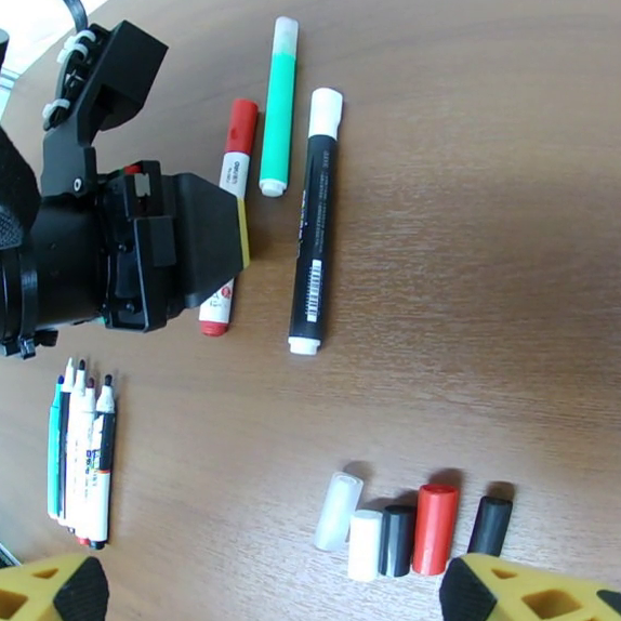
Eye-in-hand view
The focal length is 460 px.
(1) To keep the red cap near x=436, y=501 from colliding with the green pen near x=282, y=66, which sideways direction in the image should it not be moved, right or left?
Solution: left
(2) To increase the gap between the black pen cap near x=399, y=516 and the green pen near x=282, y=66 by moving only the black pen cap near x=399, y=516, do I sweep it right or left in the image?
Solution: right
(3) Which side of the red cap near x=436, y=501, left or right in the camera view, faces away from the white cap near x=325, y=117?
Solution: right
